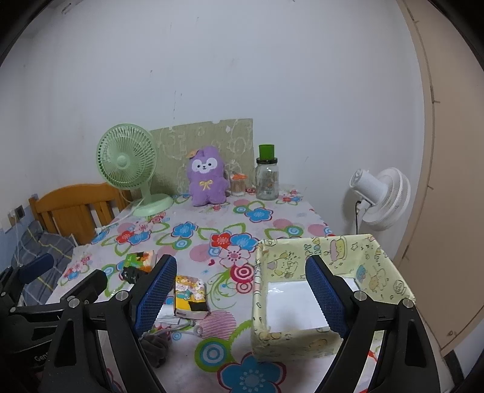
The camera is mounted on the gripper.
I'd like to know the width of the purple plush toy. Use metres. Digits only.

0.126

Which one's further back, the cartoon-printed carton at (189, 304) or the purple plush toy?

purple plush toy

